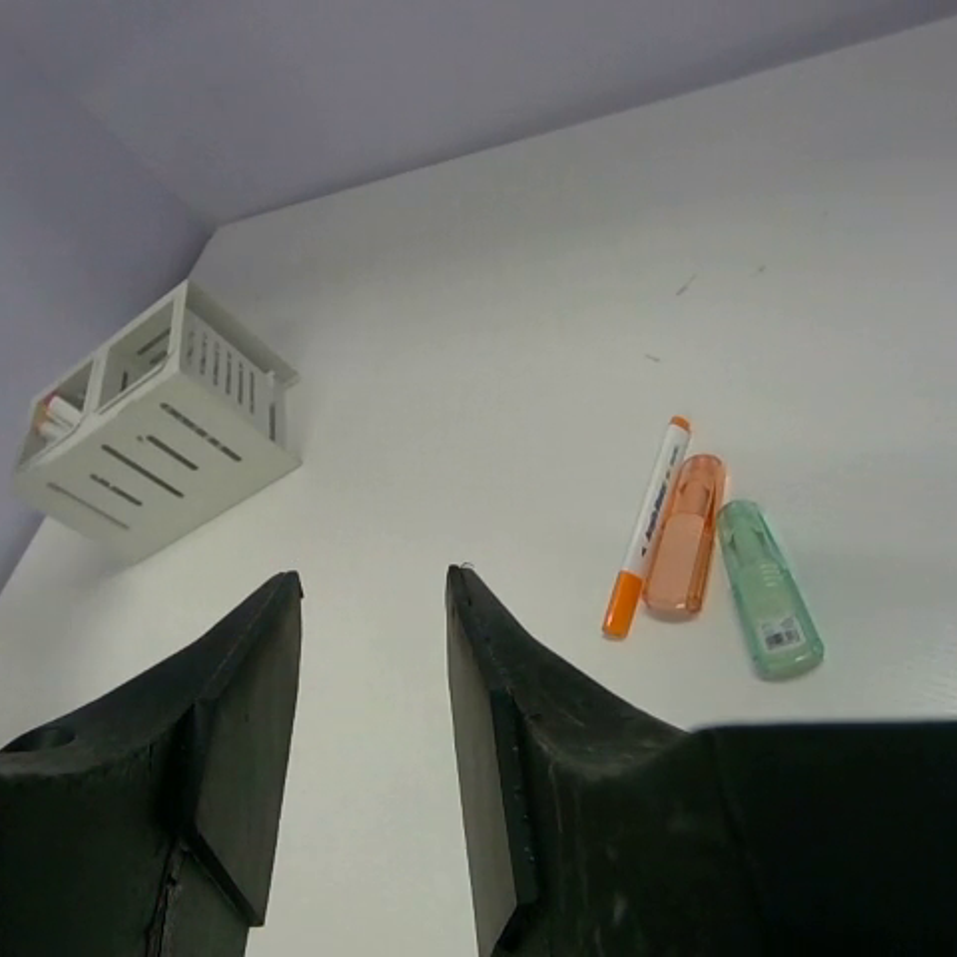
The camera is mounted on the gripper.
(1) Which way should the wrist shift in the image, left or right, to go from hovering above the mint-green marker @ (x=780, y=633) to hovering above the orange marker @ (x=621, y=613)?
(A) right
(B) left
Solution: B
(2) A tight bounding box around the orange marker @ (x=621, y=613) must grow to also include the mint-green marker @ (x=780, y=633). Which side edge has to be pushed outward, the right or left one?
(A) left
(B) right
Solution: B
